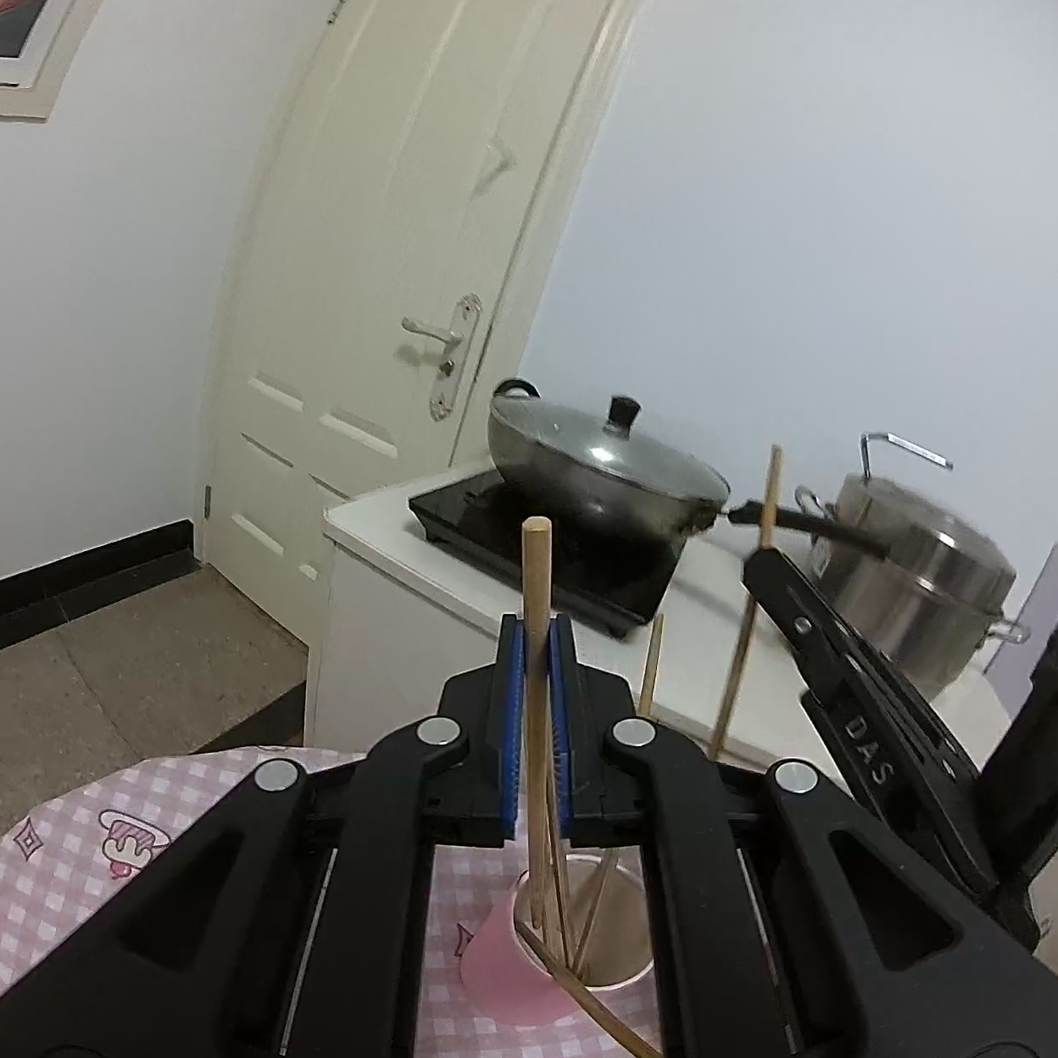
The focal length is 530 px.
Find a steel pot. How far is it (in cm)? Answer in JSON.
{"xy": [576, 464], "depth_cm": 51.8}
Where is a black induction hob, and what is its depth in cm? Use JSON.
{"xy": [609, 582], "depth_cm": 52.2}
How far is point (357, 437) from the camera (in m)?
1.113
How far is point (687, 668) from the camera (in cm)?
48.9
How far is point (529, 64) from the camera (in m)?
0.779
